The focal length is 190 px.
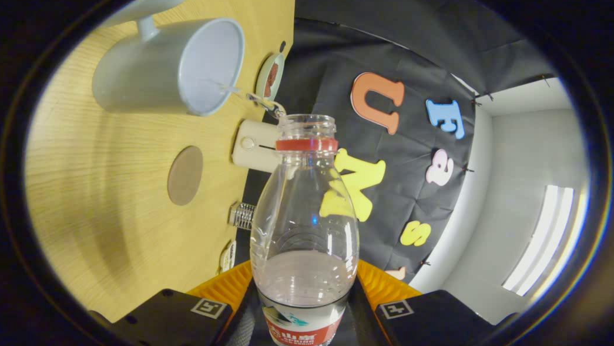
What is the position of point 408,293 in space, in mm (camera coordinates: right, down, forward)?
(56, 74, 74)

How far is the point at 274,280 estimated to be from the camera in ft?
0.274

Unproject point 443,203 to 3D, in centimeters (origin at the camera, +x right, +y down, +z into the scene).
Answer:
(95.8, 22.7, 109.3)

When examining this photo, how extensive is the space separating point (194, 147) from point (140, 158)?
0.398 ft

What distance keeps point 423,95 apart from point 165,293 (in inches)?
51.31

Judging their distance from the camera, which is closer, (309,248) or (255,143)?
(309,248)

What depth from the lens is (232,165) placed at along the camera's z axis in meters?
0.494

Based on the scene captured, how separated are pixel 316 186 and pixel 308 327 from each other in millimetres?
103

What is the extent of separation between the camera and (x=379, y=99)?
0.863 meters

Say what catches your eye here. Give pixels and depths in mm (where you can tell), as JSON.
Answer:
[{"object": "wooden table", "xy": [99, 199]}, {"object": "clear plastic bottle", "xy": [304, 229]}, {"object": "white cup", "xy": [173, 67], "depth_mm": 57}, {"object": "round brown coaster", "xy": [185, 175], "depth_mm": 254}, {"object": "small cream box", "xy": [255, 145], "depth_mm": 456}]

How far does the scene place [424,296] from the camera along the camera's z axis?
6.1 cm

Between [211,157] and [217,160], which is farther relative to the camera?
[217,160]

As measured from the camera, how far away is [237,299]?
0.248ft

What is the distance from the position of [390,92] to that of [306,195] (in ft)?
3.366

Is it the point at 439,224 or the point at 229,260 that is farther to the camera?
the point at 439,224

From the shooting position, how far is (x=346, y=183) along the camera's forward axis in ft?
2.943

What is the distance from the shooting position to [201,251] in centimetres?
36.4

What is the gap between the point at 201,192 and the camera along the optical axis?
0.330 m
